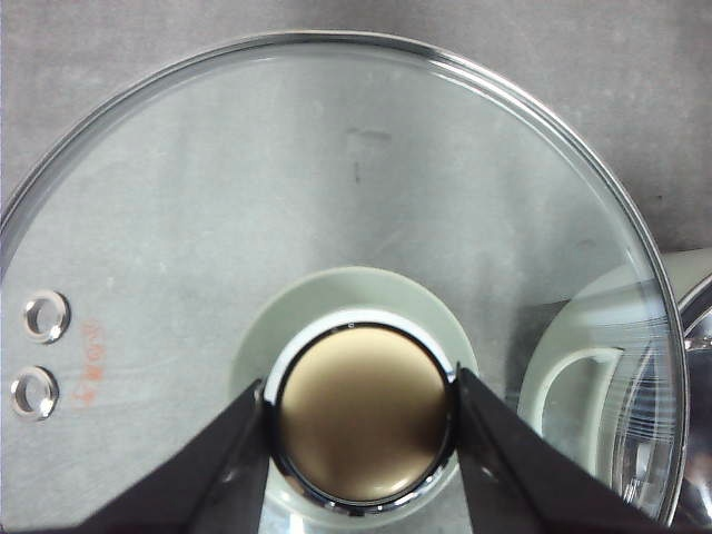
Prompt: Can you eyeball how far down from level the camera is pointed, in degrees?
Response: 82 deg.

